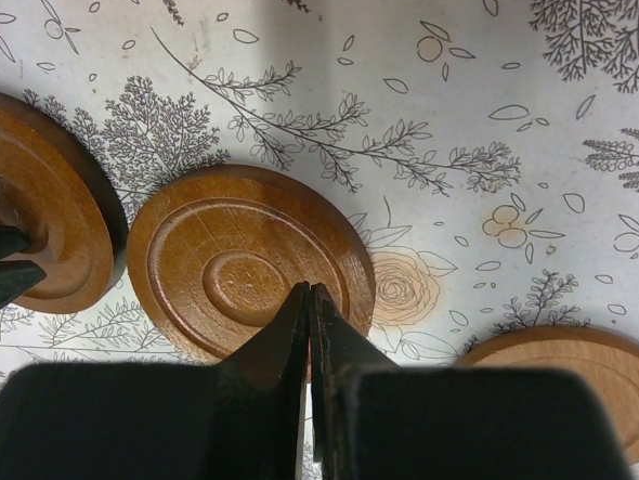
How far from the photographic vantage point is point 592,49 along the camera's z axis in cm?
11.8

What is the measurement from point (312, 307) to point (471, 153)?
75 mm

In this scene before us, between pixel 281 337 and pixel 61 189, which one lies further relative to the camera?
pixel 61 189

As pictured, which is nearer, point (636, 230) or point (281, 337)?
point (281, 337)

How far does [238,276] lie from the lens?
18.1 cm

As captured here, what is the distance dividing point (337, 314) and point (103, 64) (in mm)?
125

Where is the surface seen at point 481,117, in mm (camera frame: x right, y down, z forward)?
(51, -39, 134)

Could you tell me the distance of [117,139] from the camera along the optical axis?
16.6 cm

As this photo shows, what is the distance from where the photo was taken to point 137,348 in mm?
232

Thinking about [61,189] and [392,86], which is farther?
[61,189]

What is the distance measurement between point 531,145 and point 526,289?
0.057 metres

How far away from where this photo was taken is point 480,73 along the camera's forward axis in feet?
0.418

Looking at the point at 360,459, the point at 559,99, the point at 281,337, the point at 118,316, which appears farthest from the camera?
the point at 118,316

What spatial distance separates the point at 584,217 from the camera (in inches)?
5.65

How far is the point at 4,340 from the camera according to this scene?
0.845 feet

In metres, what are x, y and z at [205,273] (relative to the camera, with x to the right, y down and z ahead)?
(-0.049, 0.014, 0.182)

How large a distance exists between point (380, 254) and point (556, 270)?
2.52 inches

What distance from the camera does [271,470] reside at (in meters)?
0.055

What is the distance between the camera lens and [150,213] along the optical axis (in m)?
0.168

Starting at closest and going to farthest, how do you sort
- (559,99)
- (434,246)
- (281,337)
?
1. (281,337)
2. (559,99)
3. (434,246)

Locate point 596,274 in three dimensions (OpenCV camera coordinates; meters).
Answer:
(0.100, 0.013, 0.153)

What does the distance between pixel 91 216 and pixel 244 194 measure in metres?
0.070

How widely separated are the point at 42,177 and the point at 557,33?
0.190 m
